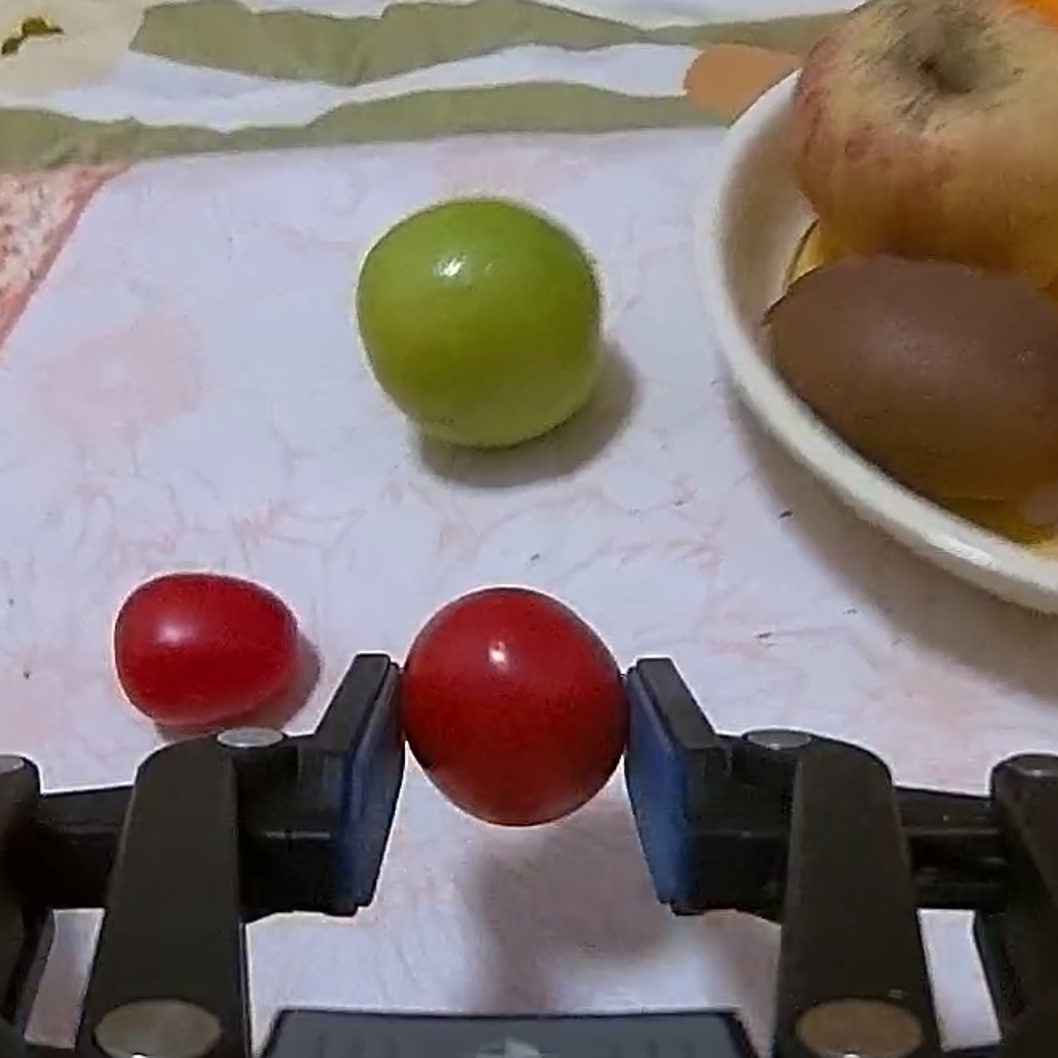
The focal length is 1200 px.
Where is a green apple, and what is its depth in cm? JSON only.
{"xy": [477, 322], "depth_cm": 23.6}
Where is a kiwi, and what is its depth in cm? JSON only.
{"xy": [929, 375], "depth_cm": 20.4}
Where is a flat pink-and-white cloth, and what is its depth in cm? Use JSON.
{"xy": [200, 444], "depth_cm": 28.1}
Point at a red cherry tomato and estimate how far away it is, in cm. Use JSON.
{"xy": [512, 705], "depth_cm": 12.5}
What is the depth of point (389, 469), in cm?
26.4
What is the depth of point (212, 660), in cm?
21.3
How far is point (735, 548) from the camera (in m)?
0.233
